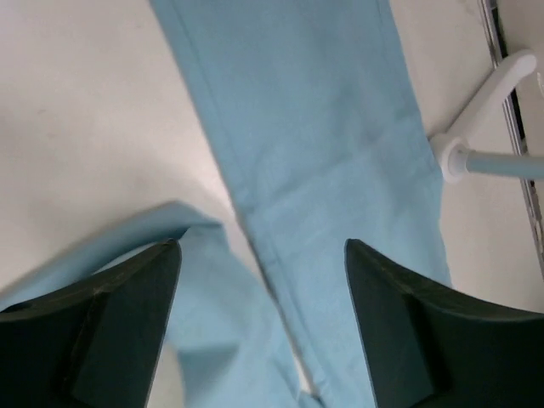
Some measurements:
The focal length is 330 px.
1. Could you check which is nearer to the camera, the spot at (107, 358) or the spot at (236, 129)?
the spot at (107, 358)
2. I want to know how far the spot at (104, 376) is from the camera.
86 millimetres
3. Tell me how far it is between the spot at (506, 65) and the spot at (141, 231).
458 millimetres
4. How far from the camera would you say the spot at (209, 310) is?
276 millimetres
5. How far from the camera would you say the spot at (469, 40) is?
386 millimetres
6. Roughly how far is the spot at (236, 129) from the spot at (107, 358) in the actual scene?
217 millimetres
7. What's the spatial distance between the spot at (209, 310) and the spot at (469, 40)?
415 millimetres
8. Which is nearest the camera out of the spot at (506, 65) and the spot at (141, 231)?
the spot at (141, 231)
